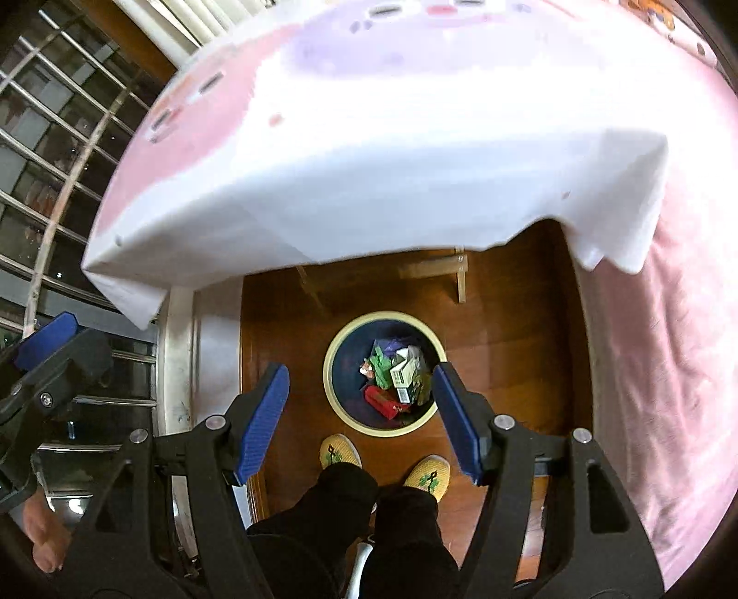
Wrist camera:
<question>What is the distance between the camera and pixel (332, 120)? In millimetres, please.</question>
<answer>I'd say 167 millimetres.</answer>
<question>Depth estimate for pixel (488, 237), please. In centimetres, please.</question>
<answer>Maybe 24.9 centimetres.</answer>
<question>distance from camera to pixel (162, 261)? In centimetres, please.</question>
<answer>Around 26.9 centimetres.</answer>
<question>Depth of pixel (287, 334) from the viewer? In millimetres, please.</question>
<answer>About 919 millimetres from the camera.</answer>
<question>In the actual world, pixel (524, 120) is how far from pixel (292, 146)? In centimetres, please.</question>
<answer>Around 15.0 centimetres.</answer>
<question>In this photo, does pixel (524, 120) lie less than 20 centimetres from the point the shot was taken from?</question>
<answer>Yes</answer>
